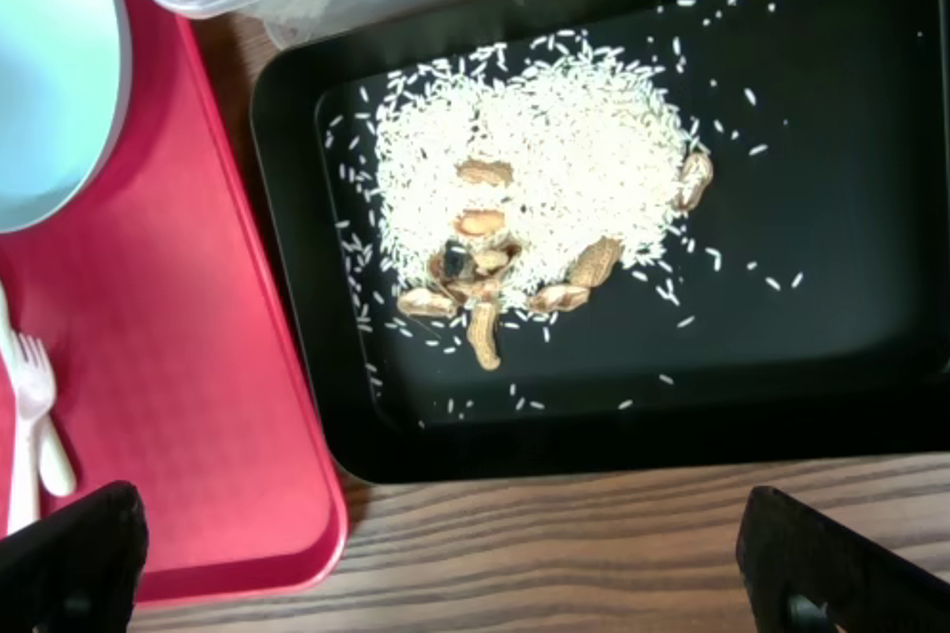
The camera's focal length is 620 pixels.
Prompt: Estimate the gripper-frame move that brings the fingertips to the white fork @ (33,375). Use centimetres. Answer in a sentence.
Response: In the end effector's own frame, reaching the white fork @ (33,375) takes a move of 23.1 centimetres to the left, 11.8 centimetres down and 22.0 centimetres forward.

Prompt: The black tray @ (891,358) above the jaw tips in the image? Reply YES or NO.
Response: YES.

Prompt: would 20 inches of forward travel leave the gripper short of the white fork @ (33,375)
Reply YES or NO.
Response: NO

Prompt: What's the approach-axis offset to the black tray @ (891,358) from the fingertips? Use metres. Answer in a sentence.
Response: The approach depth from the fingertips to the black tray @ (891,358) is about 0.143 metres.

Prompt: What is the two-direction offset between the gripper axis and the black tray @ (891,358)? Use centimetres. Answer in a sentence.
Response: The alignment correction needed for the black tray @ (891,358) in the tool frame is 18.0 centimetres to the right and 5.8 centimetres down.

